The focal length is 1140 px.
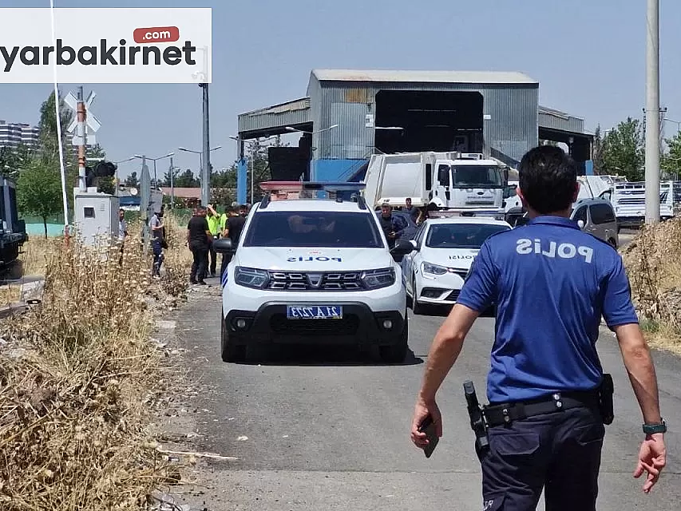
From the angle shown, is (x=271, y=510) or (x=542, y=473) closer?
(x=542, y=473)

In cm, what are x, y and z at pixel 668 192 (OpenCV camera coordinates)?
(1559, -302, 5336)

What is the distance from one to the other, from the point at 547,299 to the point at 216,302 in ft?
56.1

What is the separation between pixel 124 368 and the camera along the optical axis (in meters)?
9.89

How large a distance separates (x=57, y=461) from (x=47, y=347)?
16.5 feet

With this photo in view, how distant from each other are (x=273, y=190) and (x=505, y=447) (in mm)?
39240

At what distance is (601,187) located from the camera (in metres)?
52.9

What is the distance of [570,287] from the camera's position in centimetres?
401

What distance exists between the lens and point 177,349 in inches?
533

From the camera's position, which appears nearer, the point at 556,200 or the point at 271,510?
the point at 556,200

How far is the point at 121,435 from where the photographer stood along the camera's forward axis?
21.6ft

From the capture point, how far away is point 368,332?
39.3ft

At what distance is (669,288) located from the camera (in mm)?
18970

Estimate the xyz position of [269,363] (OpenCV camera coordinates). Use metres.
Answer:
(-0.77, 1.17, 12.40)

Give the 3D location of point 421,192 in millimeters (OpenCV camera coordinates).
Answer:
(2495, -1946, 34820)

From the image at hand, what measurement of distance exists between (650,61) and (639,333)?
19.5m

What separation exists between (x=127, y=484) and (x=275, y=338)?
588 cm

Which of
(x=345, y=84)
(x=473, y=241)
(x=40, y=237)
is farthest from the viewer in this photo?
(x=345, y=84)

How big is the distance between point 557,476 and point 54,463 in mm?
2743

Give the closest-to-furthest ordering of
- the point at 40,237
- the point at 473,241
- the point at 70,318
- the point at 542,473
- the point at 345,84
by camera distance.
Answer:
the point at 542,473
the point at 70,318
the point at 473,241
the point at 40,237
the point at 345,84

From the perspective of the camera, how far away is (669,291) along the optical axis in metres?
18.6

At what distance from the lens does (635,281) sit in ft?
61.4

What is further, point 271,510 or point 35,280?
point 35,280
